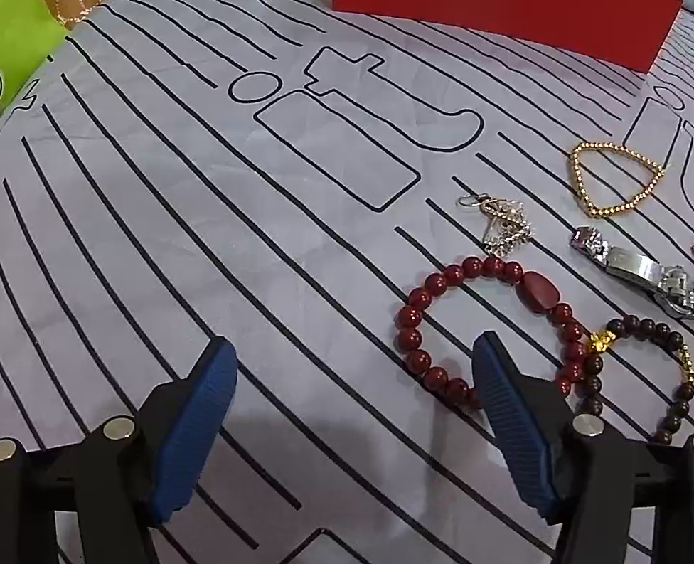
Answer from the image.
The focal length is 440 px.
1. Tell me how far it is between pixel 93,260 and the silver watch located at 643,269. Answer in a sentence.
A string stretched from pixel 93,260 to the silver watch located at 643,269 would measure 216mm.
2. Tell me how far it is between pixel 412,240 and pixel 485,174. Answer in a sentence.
A string stretched from pixel 412,240 to pixel 485,174 would measure 49mm.
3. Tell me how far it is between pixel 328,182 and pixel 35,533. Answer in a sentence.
A string stretched from pixel 328,182 to pixel 35,533 would measure 151mm.
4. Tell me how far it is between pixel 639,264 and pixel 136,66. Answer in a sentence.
A string stretched from pixel 639,264 to pixel 136,66 would measure 263mm.
